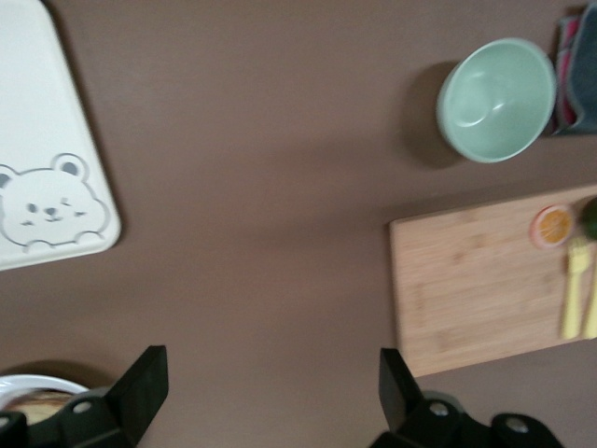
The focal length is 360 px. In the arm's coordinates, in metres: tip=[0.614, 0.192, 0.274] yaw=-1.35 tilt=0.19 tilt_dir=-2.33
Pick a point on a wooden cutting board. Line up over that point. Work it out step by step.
Wooden cutting board: pixel (485, 280)
Where the gripper would land: (264, 213)
Offset right in the image ≈ 0.293 m
Offset up in the image ≈ -0.103 m
Image right, in the arm's axes = (cos(yaw), sin(yaw)) = (cos(-1.35), sin(-1.35)) = (0.219, -0.976)
Image up, in the arm's axes = (-sin(yaw), cos(yaw)) = (0.976, 0.219)
Move = offset right · image right + offset up · image up = 0.293 · (0.219, -0.976) + (-0.103) · (0.976, 0.219) = (-0.036, -0.309) m
New position = tip + move = (0.614, 0.192) + (-0.036, -0.309) = (0.578, -0.117) m
Length of the move = √((-0.036)² + (-0.309)²) = 0.311 m
Lined up before moving (within 0.02 m)? 0.311 ≥ 0.02, so no
